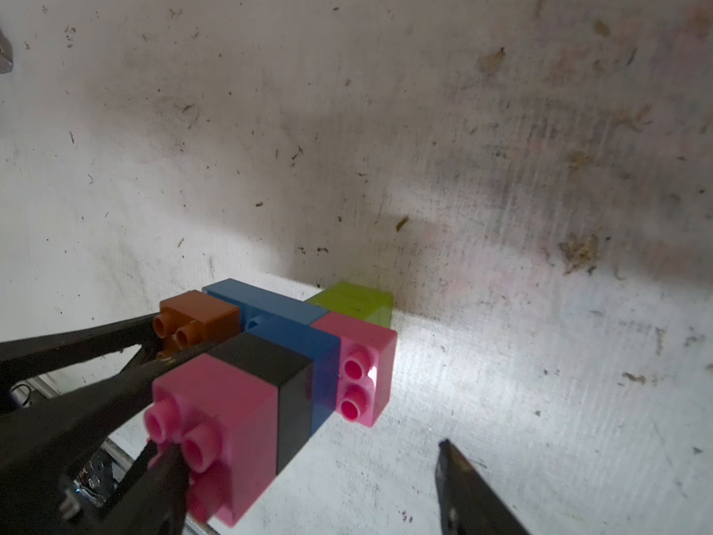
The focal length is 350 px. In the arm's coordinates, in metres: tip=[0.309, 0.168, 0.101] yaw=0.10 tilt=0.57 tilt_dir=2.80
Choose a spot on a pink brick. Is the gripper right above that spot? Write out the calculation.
Pink brick: at (223, 428)
Spot straight below the gripper: (374, 387)
Offset right in the picture ≈ -0.021 m
Offset up in the picture ≈ 0.012 m (measured in the arm's xy plane; from this camera angle, the point appears below the landing spot)
Picture right, in the arm's axes = (cos(yaw), sin(yaw)) = (cos(0.10), sin(0.10)) = (0.995, 0.100)
Picture up, in the arm's axes = (-sin(yaw), cos(yaw)) = (-0.100, 0.995)
Move = offset right · picture right + offset up · picture up = -0.021 · (0.995, 0.100) + 0.012 · (-0.100, 0.995) = (-0.022, 0.010) m
New position = tip + move = (0.309, 0.168) + (-0.022, 0.010) = (0.287, 0.178) m
Distance to move = √((-0.022)² + 0.010²) = 0.024 m
Lined up (within 0.02 m)? 0.024 ≥ 0.02, so no
